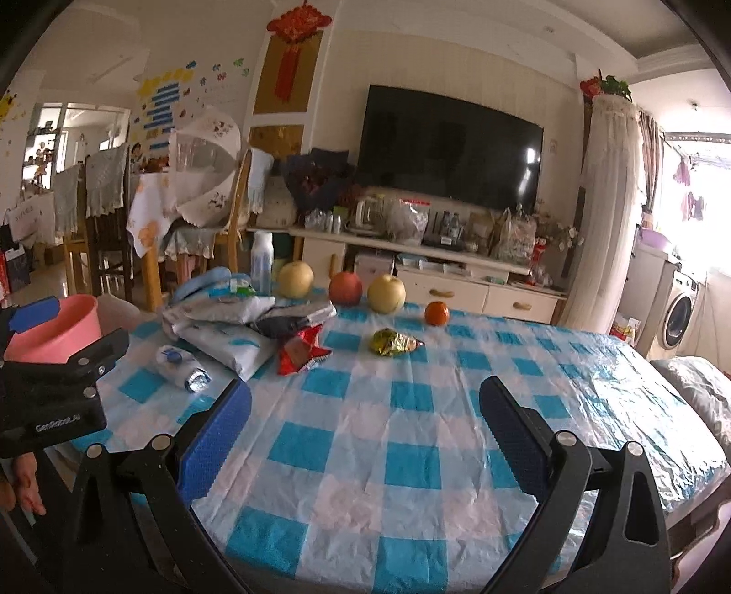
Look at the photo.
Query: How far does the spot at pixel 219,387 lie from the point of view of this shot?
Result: 30 cm.
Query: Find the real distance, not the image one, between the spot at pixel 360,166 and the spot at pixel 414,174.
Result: About 34 cm, straight-line.
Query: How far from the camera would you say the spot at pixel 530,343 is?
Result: Looks like 54 cm.
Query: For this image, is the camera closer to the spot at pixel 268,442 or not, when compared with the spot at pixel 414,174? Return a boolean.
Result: True
